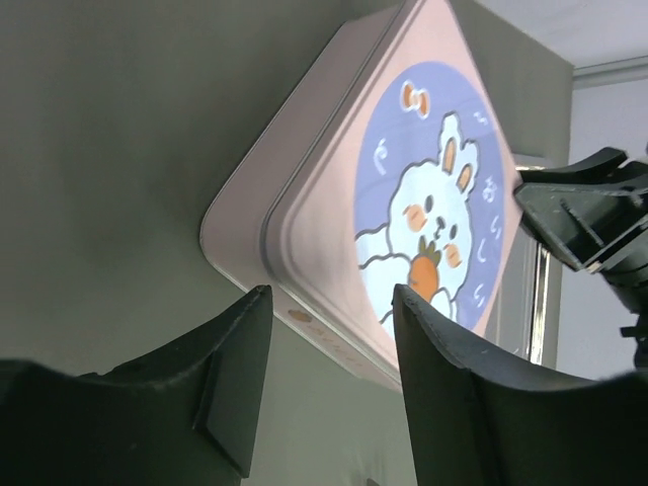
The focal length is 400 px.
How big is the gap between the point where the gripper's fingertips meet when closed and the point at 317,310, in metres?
0.01

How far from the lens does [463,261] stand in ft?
0.77

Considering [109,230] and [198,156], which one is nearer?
[109,230]

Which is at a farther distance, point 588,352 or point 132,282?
point 588,352

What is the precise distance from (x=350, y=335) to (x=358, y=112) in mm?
95

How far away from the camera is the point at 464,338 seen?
9.2 centimetres

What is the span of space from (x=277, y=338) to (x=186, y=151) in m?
0.11

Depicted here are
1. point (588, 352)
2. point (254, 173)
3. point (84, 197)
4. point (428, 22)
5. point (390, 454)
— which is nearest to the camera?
point (84, 197)

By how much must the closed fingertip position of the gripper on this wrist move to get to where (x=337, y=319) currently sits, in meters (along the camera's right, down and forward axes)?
(0.003, 0.012, 0.014)

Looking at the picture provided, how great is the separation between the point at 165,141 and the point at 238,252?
0.06 m

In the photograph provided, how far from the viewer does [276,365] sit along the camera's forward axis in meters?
0.22

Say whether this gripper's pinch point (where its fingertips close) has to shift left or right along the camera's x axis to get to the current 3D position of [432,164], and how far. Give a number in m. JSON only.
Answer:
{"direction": "right", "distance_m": 0.053}

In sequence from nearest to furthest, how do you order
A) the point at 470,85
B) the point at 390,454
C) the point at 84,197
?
the point at 84,197 < the point at 470,85 < the point at 390,454

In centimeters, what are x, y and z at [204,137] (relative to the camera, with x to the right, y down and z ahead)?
(-5.7, -4.8, 17.9)

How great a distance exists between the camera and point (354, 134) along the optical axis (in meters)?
0.16

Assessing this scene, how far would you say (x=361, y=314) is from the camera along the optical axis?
173 millimetres

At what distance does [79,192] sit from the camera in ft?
0.47

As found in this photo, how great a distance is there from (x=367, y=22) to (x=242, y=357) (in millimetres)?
188

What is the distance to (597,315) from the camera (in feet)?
2.35

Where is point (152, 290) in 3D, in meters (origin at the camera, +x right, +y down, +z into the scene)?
(-0.076, 0.020, 0.168)

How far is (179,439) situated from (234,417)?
3.3 centimetres

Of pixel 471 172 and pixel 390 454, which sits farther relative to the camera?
pixel 390 454

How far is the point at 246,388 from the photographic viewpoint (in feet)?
0.35

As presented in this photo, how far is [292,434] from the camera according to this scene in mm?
238

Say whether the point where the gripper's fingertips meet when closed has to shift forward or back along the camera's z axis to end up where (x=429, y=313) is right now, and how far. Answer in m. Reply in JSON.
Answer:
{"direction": "back", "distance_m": 0.038}

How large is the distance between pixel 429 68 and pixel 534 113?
379 millimetres

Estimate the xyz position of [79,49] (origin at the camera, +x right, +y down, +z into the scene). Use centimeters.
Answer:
(-9.0, -7.0, 14.1)
